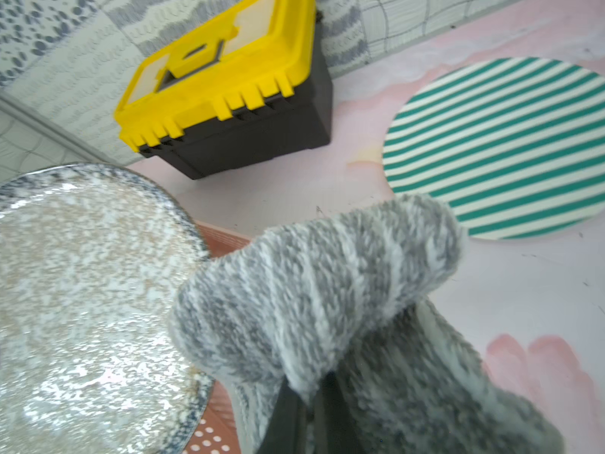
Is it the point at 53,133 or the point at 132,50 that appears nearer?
the point at 132,50

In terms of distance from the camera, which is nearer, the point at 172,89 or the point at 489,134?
the point at 489,134

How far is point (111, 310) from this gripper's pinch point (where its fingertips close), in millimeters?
217

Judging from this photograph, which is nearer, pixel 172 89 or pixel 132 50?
pixel 172 89

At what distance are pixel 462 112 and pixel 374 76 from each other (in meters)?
0.174

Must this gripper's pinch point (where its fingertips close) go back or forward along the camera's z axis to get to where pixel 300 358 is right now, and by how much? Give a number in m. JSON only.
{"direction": "back", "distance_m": 0.025}

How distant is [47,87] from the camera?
581 millimetres

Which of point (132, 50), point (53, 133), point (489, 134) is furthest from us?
point (53, 133)

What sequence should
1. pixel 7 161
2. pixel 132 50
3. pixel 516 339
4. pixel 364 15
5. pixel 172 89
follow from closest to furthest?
pixel 516 339, pixel 172 89, pixel 364 15, pixel 132 50, pixel 7 161

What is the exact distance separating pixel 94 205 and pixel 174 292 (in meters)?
0.105

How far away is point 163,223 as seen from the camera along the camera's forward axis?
22.7cm

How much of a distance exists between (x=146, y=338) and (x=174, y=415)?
0.063m

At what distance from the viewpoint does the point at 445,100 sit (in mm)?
367

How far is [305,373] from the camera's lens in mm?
70

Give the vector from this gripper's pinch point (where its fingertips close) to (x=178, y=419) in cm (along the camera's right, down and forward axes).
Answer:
(-10.1, 9.4, 11.1)

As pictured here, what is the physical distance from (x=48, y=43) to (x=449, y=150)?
754 mm

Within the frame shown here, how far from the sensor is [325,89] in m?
0.419

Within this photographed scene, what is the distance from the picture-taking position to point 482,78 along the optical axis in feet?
1.160

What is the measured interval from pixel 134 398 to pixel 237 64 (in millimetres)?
341

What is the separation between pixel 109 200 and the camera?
0.763 ft

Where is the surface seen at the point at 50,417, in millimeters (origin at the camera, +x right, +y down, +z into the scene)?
(-205, 145, 213)

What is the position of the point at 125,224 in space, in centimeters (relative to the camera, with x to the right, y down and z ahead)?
(-16.1, -0.2, 23.4)

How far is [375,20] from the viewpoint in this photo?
44.1 cm

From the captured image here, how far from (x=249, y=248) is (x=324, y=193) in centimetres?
31.9

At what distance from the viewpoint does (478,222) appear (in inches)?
11.21

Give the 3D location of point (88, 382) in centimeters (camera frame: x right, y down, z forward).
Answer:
(-18.1, 12.2, 21.9)

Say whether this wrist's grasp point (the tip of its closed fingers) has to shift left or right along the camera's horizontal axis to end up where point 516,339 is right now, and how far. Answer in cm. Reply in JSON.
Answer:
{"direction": "right", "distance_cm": 19.6}
